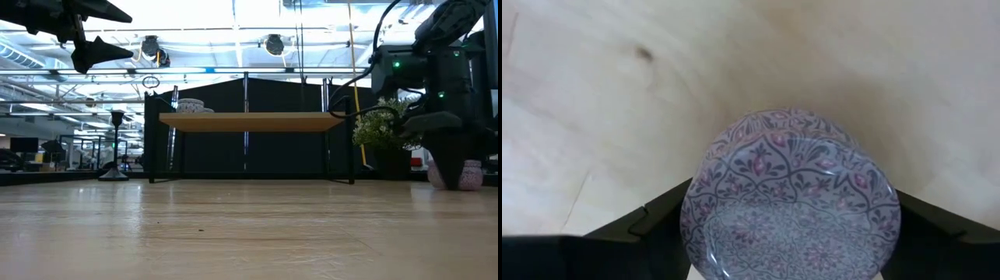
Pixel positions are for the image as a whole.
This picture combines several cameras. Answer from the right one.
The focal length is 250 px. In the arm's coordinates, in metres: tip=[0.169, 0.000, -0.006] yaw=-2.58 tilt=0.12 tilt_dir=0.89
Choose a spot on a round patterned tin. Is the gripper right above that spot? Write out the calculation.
Round patterned tin: pixel (790, 193)
Where the gripper would land: (778, 183)
Error right in the picture ≈ 0.003 m
Error up in the picture ≈ 0.023 m (measured in the arm's xy plane; from this camera angle, the point appears below the landing spot)
Picture right, in the arm's axes = (cos(yaw), sin(yaw)) = (cos(-2.58), sin(-2.58)) = (-0.846, -0.533)
Picture up, in the arm's axes = (-sin(yaw), cos(yaw)) = (0.533, -0.846)
Move = error right · picture right + error up · picture up = 0.003 · (-0.846, -0.533) + 0.023 · (0.533, -0.846) = (0.010, -0.021) m
Goal = tip + move = (0.169, 0.000) + (0.010, -0.021) = (0.179, -0.021) m
Length of the move = √(0.010² + (-0.021)²) = 0.023 m
Lined up (within 0.02 m)? 0.023 ≥ 0.02, so no
